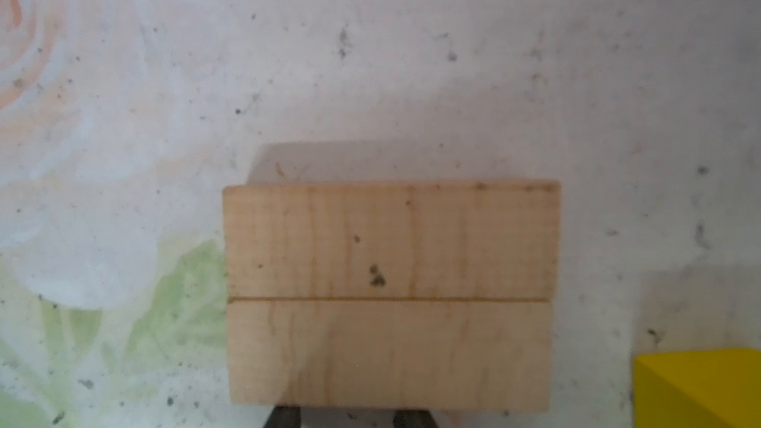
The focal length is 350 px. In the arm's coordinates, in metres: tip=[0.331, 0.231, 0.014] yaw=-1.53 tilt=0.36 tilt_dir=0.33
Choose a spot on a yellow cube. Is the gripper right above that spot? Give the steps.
Yellow cube: pixel (744, 425)
Going straight down, the gripper lands at: (345, 400)
Gap right in the picture: about 0.078 m
Gap up in the picture: about 0.016 m (measured in the arm's xy plane; from this camera angle, the point appears below the landing spot)
Picture right, in the arm's axes = (cos(yaw), sin(yaw)) = (cos(-1.53), sin(-1.53)) = (0.041, -0.999)
Picture up, in the arm's axes = (-sin(yaw), cos(yaw)) = (0.999, 0.041)
Move = gap right * picture right + gap up * picture up = 0.078 * (0.041, -0.999) + 0.016 * (0.999, 0.041) = (0.019, -0.077) m
Target = tip + move = (0.331, 0.231) + (0.019, -0.077) = (0.350, 0.154) m
Length of the move = sqrt(0.019^2 + (-0.077)^2) = 0.079 m
Lined up (within 0.02 m)? 0.079 >= 0.02, so no
